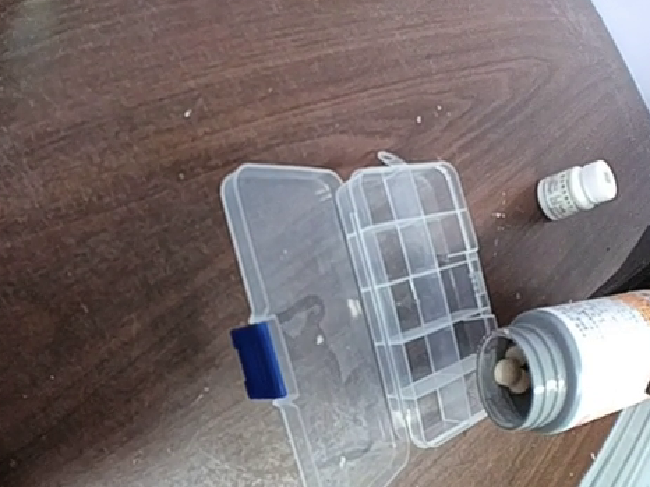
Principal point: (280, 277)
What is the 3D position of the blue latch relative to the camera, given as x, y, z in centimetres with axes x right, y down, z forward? (-1.0, 2.0, 14.8)
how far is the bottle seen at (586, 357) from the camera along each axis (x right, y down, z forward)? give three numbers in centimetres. (11.4, 3.0, 14.9)
